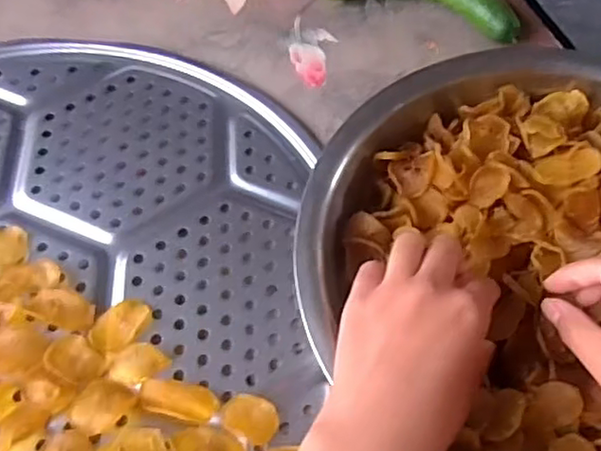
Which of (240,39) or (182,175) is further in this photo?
(240,39)

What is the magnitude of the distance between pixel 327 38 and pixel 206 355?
0.308 m

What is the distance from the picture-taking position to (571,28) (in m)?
1.413

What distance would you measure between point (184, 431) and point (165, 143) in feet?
0.758

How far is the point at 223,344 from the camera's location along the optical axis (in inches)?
17.29

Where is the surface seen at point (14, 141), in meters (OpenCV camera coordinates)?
(-0.226, -0.068, 0.536)

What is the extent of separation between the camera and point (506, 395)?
1.125ft

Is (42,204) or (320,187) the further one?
(42,204)

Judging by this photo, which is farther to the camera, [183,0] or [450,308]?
[183,0]

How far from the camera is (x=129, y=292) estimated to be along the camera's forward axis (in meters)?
0.462

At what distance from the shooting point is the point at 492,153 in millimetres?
412

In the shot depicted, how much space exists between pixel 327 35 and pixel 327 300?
0.307 metres

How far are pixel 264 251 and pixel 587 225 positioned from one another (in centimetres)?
22.9

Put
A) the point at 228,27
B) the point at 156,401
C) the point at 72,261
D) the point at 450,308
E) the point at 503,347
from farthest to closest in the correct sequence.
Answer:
1. the point at 228,27
2. the point at 72,261
3. the point at 156,401
4. the point at 503,347
5. the point at 450,308

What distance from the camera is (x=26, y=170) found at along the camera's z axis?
20.55 inches

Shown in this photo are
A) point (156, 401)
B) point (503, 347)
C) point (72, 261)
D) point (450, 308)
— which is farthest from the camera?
point (72, 261)

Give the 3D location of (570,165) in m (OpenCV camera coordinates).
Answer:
(0.177, -0.039, 0.396)

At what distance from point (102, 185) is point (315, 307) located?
0.236m

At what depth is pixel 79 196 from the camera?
50.6cm

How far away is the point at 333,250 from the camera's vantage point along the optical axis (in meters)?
0.392

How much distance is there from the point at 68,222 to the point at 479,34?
0.381 meters

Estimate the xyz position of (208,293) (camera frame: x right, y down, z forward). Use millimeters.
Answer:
(-64, 47, 458)

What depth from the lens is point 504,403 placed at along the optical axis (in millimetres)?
340
